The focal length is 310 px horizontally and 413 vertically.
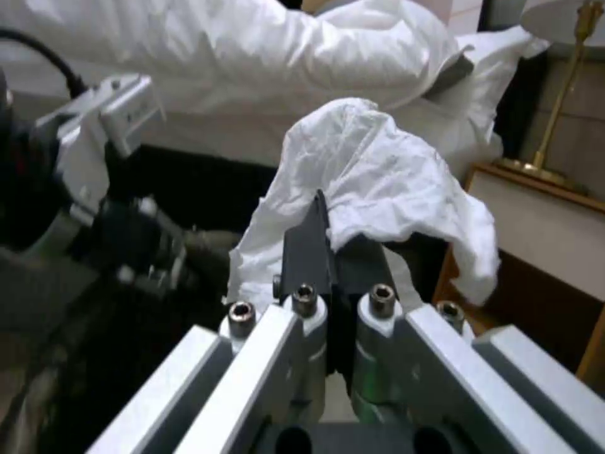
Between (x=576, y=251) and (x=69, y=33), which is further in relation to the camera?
(x=576, y=251)

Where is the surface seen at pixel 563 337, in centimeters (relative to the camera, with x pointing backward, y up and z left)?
(-89.6, -24.8, -76.1)

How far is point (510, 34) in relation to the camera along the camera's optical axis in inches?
40.49

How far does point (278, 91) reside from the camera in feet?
1.726

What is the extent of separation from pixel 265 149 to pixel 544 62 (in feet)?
3.354

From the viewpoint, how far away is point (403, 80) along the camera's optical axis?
2.273ft

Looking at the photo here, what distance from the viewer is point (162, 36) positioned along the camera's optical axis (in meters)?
0.405

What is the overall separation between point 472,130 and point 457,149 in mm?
91

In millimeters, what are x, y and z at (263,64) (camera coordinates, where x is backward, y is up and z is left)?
(-484, 191, 65)

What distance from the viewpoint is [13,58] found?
348 millimetres

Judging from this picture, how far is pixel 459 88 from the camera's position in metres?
0.996

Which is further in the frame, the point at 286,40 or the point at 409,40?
the point at 409,40

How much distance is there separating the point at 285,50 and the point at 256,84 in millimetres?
62

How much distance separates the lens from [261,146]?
57.8cm

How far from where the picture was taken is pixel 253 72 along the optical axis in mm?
482

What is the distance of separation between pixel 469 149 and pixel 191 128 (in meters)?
0.799

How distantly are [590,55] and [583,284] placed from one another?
592 mm

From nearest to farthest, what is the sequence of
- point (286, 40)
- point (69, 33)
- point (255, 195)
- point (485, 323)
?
1. point (69, 33)
2. point (286, 40)
3. point (255, 195)
4. point (485, 323)

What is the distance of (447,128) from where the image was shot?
0.871 m

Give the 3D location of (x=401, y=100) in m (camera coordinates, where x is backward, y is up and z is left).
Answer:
(-0.711, 0.218, -0.225)

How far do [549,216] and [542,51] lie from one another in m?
0.504

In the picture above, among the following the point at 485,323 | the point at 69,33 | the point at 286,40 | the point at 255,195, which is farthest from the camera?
the point at 485,323

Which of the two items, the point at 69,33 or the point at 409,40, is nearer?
the point at 69,33
